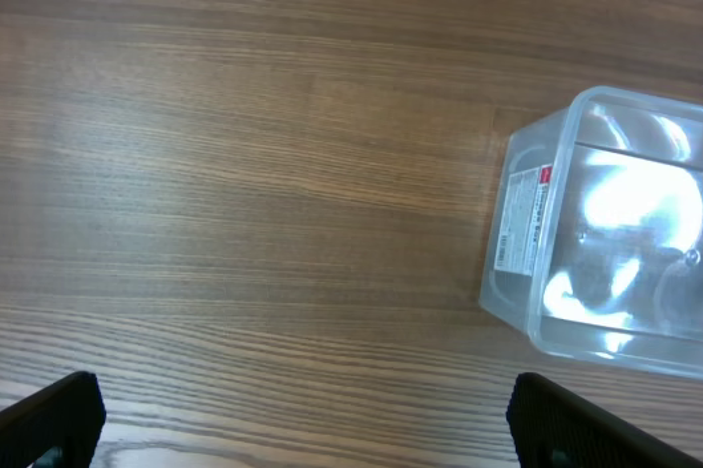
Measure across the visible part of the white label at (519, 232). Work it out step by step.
True size ~ 8.0 cm
Edges: (512, 271), (531, 169)
Apparent size = sqrt((531 - 512)**2 + (271 - 169)**2) = 104 px
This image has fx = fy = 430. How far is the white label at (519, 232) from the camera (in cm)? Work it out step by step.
Depth = focal length * true size / apparent size = 430 * 8.0 / 104 = 33.1 cm
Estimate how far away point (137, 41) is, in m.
0.35
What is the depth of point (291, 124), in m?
0.36
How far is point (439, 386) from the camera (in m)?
0.39
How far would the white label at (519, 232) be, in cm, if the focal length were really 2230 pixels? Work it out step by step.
Depth = focal length * true size / apparent size = 2230 * 8.0 / 104 = 171.5 cm
